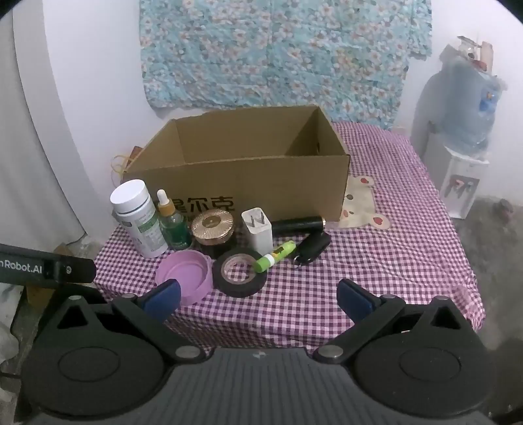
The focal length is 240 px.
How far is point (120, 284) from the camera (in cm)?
26.6
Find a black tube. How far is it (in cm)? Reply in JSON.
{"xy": [297, 225], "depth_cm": 28.7}
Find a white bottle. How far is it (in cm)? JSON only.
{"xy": [139, 219], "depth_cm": 25.1}
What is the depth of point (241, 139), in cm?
45.2
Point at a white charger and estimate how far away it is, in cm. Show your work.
Position in the image: (258, 232)
Edges: (246, 235), (271, 227)
Apparent span = sqrt((271 - 246)^2 + (235 - 227)^2) = 26 px
Real span ≈ 2.7 cm
Distance from the camera = focal length * real span / apparent span = 240 * 2.7 / 26 = 24.9 cm
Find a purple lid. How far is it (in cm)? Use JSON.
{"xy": [184, 274], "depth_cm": 26.2}
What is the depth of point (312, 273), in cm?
25.5
